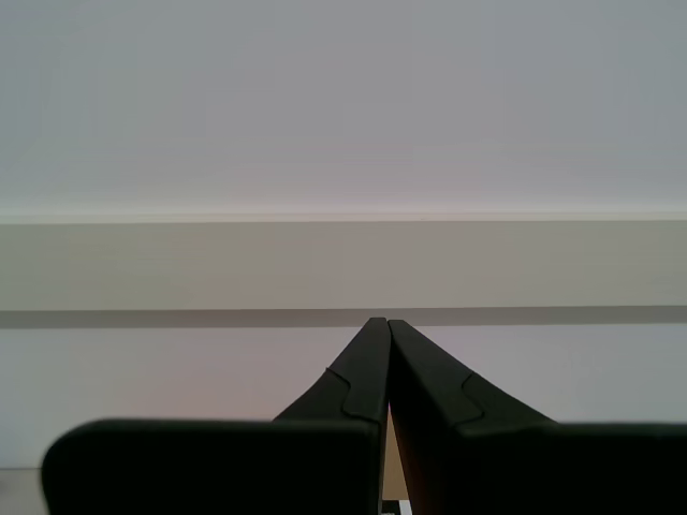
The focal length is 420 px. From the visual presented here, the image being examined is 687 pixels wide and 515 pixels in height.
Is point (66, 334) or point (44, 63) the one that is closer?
point (44, 63)

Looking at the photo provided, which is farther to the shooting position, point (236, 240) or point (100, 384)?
point (100, 384)

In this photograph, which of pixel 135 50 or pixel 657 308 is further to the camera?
pixel 657 308

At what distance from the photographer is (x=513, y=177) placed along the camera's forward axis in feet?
1.414

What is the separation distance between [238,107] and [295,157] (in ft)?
0.239

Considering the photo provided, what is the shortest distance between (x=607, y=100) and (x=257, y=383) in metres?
0.495

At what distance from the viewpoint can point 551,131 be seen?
1.366 ft

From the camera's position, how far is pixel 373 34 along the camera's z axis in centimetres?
38.9

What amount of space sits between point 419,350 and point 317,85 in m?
0.373

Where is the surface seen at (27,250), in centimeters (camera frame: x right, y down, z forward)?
(-34.4, -0.9, 43.9)

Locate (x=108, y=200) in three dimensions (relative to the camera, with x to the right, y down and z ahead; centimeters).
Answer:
(-25.7, -6.3, 44.0)

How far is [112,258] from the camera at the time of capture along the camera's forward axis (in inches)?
17.35

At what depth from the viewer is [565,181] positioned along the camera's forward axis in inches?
17.00

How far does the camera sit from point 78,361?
514 millimetres

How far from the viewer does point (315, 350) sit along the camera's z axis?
1.630ft

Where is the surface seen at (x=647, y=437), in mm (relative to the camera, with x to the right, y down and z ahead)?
(25, 15, 34)

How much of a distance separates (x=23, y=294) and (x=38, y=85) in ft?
0.741

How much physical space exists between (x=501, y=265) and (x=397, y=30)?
25.6 cm

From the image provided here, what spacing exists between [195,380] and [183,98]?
0.333m

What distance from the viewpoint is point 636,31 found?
15.27 inches

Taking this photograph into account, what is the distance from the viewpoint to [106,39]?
0.393 metres
